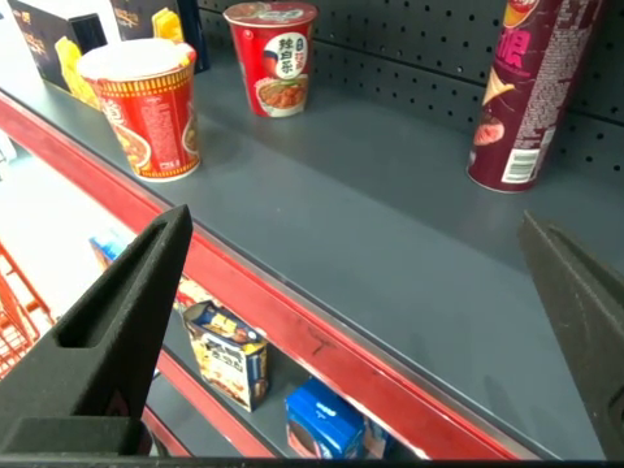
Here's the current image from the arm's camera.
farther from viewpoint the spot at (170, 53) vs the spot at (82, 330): The spot at (170, 53)
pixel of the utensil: No utensil in this image
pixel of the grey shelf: (407, 247)
